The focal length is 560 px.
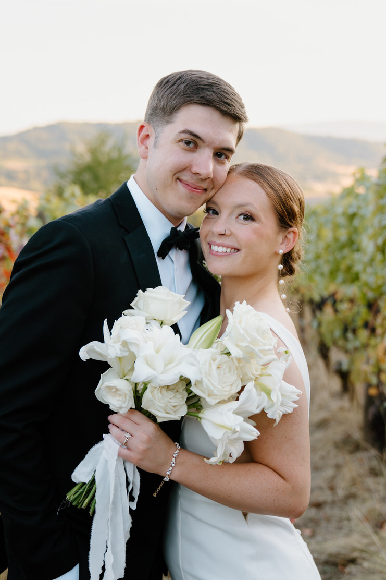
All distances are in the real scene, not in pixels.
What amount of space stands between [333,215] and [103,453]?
6.44m

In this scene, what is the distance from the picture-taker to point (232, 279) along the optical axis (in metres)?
2.54

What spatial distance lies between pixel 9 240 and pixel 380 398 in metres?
4.29

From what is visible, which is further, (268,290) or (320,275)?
(320,275)

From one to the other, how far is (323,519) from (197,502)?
12.1 feet

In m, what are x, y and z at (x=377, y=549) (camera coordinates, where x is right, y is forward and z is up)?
(1.50, 4.55, -2.11)

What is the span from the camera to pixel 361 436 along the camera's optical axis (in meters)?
6.89

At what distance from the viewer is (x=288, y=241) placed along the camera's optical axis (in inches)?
102

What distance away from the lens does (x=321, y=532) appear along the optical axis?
5219 mm

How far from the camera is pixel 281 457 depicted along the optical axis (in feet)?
6.80

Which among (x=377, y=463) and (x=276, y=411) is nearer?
(x=276, y=411)

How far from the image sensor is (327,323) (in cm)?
811

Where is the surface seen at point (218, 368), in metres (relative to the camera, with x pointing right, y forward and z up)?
(0.08, 1.69, -0.24)

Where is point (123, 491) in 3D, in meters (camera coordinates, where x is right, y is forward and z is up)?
(-0.23, 1.88, -0.68)

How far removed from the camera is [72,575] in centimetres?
200

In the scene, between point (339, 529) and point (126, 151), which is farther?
point (126, 151)

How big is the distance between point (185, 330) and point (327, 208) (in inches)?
291

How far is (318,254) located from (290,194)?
20.3 feet

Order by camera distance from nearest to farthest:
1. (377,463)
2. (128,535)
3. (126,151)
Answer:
(128,535)
(377,463)
(126,151)

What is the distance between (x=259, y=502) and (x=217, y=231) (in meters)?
1.10

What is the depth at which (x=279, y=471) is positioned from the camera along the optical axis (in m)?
2.07

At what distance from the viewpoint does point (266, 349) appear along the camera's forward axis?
1.70 metres

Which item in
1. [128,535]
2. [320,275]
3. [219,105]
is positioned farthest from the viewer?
[320,275]
